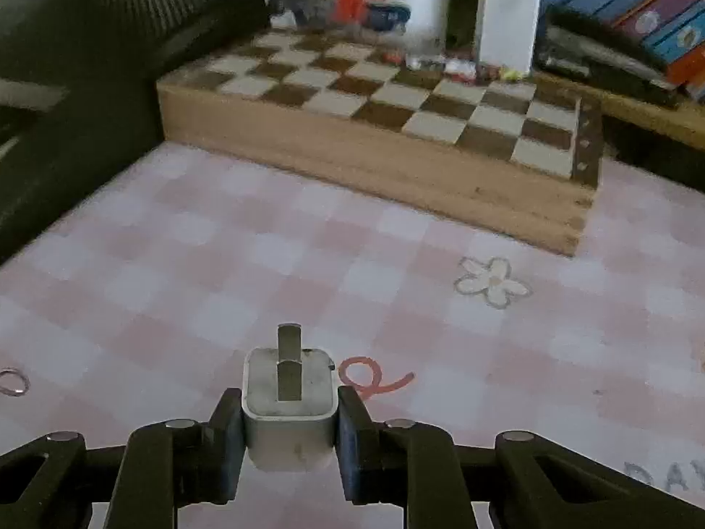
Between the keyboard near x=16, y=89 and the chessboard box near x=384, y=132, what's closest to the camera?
The chessboard box

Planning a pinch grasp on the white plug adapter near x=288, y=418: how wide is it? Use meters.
About 0.022 meters

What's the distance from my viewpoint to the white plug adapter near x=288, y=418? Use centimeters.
About 11.6 centimeters

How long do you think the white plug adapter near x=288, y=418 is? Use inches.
About 1.4 inches

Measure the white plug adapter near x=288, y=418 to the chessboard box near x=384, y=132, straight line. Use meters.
About 0.209 meters

